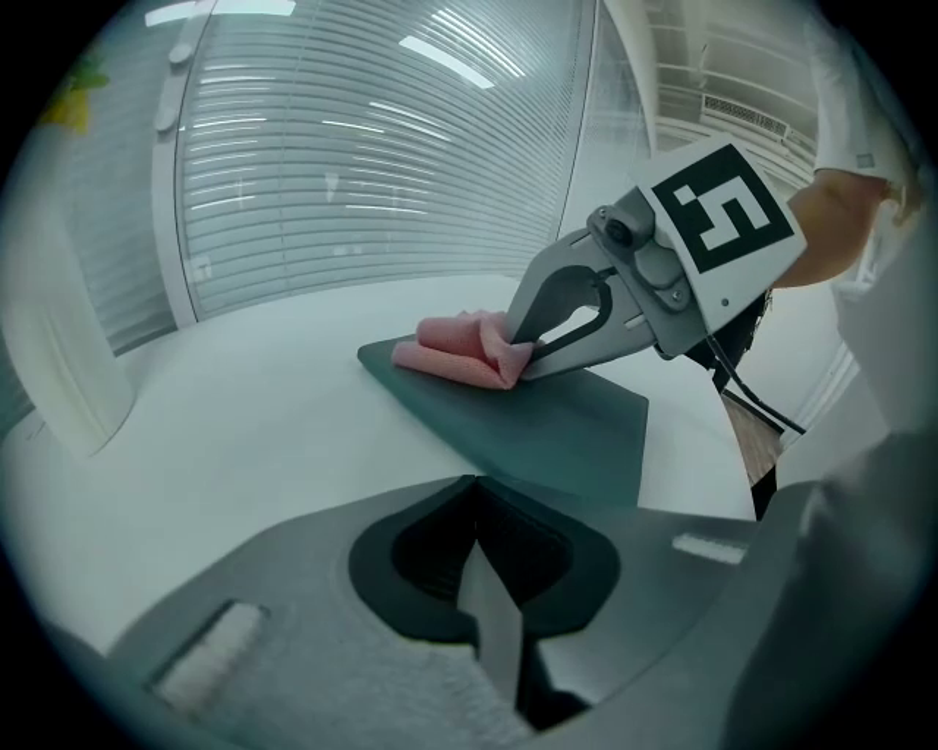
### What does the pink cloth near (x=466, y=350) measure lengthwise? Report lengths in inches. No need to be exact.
My estimate is 3 in.

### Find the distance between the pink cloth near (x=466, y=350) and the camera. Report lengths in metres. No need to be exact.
I'd say 0.15 m.

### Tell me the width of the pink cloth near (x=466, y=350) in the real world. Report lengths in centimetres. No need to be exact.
Close to 5 cm.

